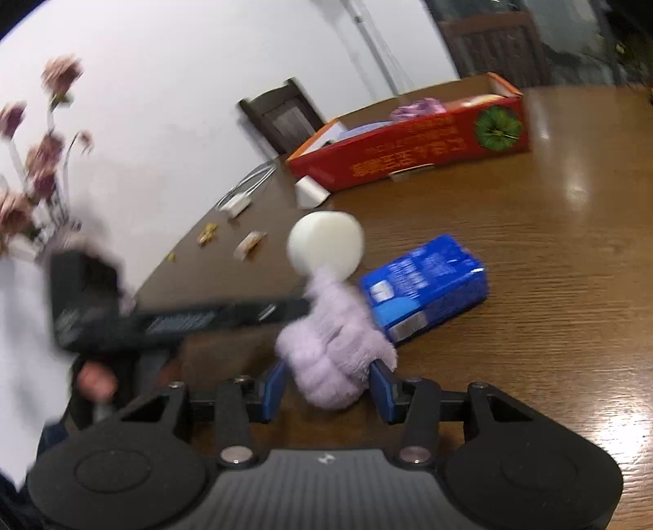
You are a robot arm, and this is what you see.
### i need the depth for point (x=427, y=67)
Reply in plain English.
Judging by eye, point (x=427, y=67) is 1.407 m from the camera.

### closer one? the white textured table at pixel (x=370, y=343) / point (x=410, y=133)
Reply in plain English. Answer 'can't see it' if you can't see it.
can't see it

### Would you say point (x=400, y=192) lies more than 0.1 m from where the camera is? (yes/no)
yes

